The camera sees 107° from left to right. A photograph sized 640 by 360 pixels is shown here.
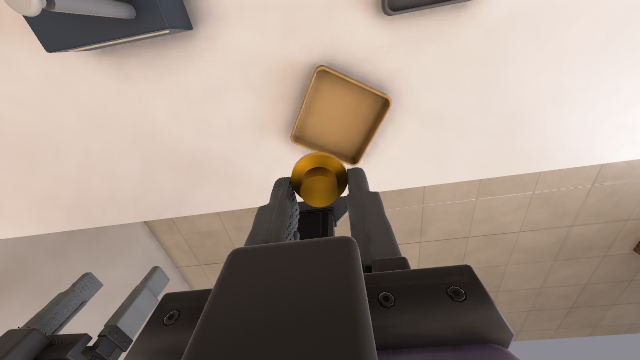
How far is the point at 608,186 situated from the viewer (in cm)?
142.3

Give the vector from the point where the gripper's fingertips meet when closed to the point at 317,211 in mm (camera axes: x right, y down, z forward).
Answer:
(-14, 155, 1060)

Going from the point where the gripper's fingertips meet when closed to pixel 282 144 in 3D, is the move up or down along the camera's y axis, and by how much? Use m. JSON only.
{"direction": "up", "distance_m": 0.057}

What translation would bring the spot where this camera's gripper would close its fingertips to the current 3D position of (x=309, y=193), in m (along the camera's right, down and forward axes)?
(-0.007, 0.001, -0.019)

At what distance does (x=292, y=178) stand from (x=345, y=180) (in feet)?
0.11

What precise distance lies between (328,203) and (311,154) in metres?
0.03

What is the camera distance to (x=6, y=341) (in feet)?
0.67

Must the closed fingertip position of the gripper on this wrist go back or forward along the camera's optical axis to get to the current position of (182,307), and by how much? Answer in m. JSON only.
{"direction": "back", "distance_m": 0.087}

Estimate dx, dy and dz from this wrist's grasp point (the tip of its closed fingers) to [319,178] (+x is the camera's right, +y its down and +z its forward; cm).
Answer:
(-0.1, -0.8, -2.4)

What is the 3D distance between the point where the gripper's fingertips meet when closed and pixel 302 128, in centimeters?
18.2

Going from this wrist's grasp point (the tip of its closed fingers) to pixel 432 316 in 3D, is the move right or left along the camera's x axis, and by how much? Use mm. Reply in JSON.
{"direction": "right", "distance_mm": 26}

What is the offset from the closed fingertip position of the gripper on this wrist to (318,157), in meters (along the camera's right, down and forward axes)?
(-0.002, -0.020, -0.017)

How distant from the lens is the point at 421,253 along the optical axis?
5.687ft

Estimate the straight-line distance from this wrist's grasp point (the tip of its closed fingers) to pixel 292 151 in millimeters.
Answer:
195

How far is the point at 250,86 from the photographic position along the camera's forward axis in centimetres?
29.8

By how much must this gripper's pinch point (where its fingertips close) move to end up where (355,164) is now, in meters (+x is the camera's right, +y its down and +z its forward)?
(0.047, -0.028, 0.167)

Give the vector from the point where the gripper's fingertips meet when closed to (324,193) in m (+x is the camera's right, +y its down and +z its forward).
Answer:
(0.001, 0.001, -0.019)

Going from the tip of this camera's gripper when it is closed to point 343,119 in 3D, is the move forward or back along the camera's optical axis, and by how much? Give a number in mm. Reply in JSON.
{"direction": "forward", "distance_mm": 157}

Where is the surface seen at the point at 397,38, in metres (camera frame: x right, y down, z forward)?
(0.088, -0.161, 0.270)

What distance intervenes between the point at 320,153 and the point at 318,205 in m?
0.03
